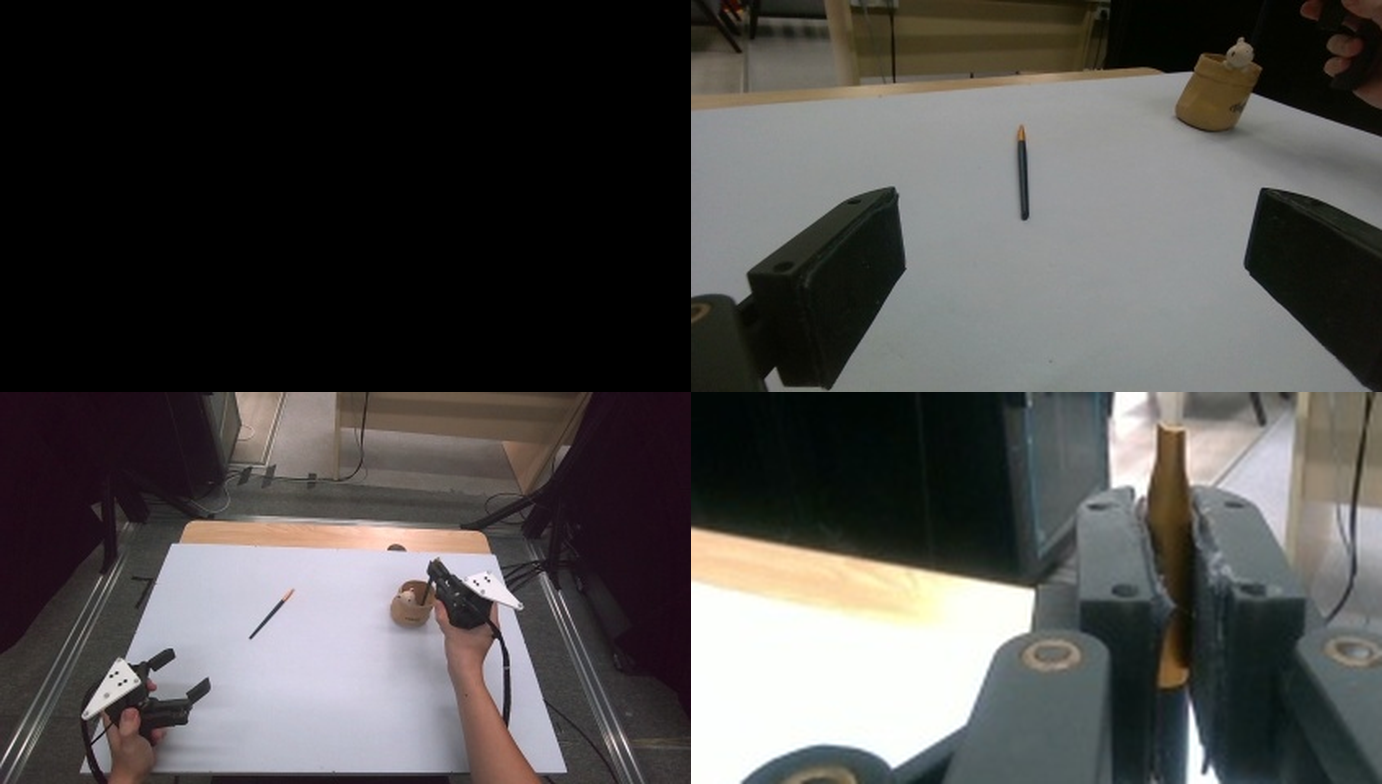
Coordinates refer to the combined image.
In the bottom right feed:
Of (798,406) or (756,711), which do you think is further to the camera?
(798,406)

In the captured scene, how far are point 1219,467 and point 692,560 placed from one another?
2411 mm

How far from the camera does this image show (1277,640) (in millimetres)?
78

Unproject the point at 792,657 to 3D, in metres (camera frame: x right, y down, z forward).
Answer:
(-0.133, 0.038, 0.402)

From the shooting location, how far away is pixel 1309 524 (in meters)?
1.579

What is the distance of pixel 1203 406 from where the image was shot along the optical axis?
3606 millimetres

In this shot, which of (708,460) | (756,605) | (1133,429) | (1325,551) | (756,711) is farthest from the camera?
(1133,429)

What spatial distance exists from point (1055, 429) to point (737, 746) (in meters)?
1.558

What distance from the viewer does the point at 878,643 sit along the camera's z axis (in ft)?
1.336

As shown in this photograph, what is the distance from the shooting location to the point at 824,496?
1.587 m

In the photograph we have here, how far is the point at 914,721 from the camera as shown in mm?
341

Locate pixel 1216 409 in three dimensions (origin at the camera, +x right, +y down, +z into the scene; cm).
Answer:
(94.1, -92.9, 353.7)

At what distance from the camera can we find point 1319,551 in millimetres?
1740

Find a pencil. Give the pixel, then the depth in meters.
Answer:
(1171, 528), 0.102 meters

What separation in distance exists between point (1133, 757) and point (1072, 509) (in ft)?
6.417

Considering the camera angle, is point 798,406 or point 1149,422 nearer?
point 798,406

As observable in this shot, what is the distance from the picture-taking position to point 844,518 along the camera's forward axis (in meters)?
1.598

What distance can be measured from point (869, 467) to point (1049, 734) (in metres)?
1.492
